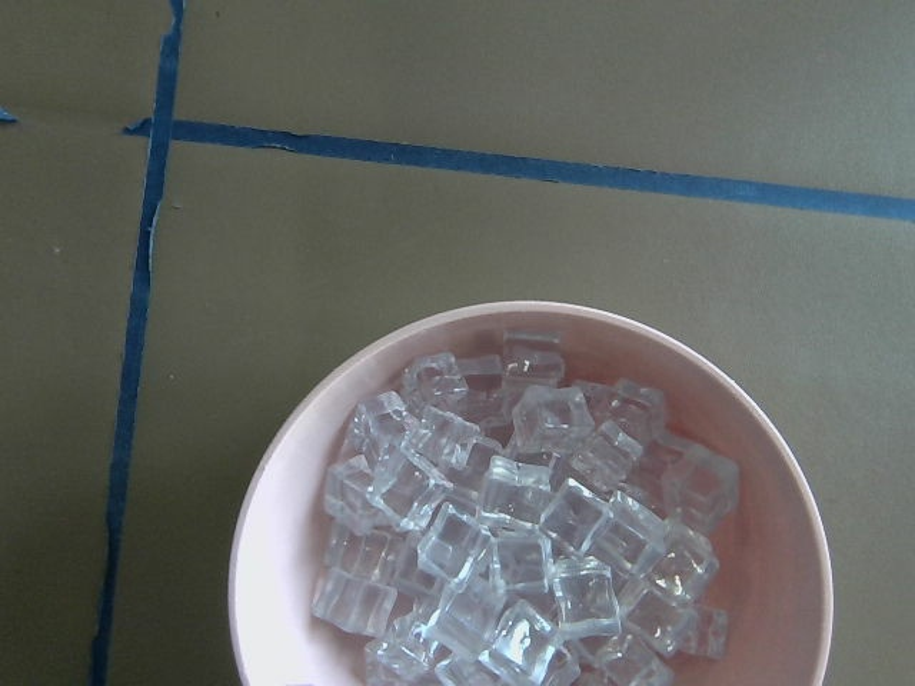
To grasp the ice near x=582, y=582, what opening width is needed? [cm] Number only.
2
